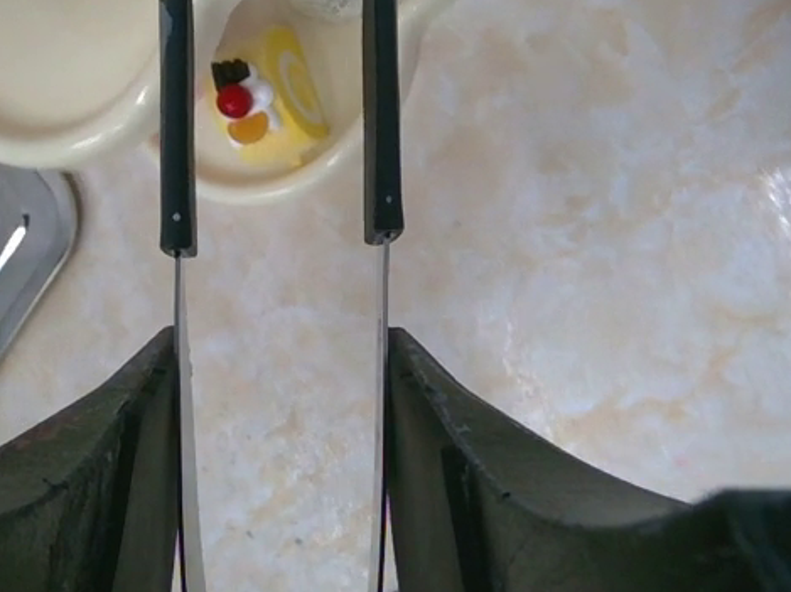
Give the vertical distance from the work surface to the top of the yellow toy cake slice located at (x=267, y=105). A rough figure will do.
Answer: 6 cm
